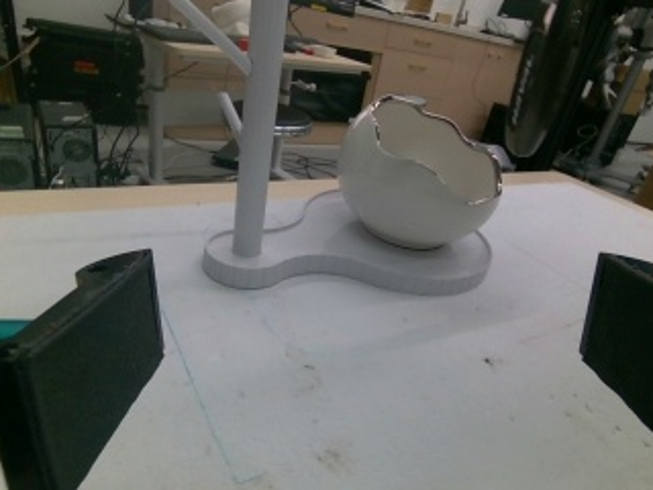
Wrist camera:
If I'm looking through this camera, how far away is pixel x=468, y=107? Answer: 310.2 centimetres.
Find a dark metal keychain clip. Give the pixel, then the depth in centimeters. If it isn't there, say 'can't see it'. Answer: can't see it
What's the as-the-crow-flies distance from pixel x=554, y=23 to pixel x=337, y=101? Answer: 261.6 centimetres.
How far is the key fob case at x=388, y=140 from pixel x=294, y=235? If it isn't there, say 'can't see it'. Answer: can't see it
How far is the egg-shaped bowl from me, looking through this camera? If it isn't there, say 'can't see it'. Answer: 31.2 centimetres.
